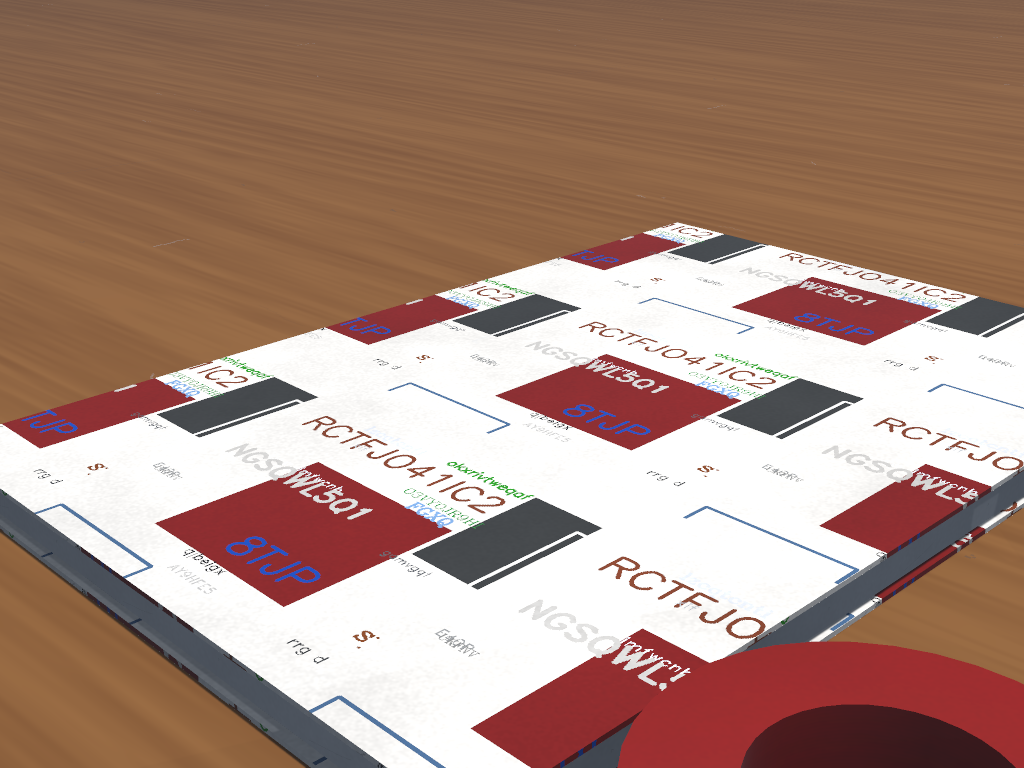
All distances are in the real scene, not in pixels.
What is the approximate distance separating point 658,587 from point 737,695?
0.141ft

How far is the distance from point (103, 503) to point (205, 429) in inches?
1.30

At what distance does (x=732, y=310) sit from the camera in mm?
327

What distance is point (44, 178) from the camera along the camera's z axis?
0.493m

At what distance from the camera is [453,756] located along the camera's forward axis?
6.74 inches

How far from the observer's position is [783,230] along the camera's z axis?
1.396 feet

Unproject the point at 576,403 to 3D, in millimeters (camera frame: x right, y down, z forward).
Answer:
(13, 4, 275)

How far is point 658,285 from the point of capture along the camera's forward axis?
0.345 metres

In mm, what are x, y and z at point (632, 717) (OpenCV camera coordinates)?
(16, 44, 179)

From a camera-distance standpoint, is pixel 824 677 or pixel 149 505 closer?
pixel 824 677

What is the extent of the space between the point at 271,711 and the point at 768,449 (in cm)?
10.8

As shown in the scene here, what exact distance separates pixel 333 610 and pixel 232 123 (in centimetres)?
41.6

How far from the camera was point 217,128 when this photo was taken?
573 mm

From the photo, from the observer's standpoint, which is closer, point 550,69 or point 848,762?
point 848,762

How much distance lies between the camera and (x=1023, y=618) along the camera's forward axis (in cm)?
21.8

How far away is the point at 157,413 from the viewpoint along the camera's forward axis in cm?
27.2

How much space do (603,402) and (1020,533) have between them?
8.2 cm

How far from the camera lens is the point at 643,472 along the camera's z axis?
0.246 metres

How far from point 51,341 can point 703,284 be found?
16.3 centimetres

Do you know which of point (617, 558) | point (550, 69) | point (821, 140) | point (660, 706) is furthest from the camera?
point (550, 69)

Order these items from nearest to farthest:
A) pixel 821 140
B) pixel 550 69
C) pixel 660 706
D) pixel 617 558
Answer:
1. pixel 660 706
2. pixel 617 558
3. pixel 821 140
4. pixel 550 69

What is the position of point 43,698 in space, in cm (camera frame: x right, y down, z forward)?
(-6.8, 4.6, 19.9)
